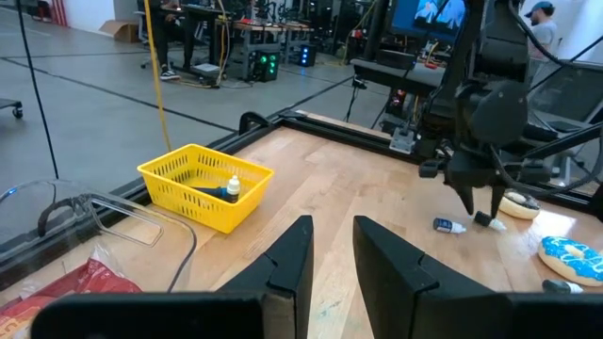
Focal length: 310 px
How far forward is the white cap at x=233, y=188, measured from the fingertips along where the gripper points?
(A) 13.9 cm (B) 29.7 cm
B

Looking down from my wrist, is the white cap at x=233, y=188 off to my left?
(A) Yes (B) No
A

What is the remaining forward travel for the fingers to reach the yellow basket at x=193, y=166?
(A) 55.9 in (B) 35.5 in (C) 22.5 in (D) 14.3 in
D

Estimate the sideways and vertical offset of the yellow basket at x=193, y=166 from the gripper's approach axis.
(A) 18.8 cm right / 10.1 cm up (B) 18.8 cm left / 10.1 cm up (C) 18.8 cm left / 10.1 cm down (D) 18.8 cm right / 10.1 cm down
C

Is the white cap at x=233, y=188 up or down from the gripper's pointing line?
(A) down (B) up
A

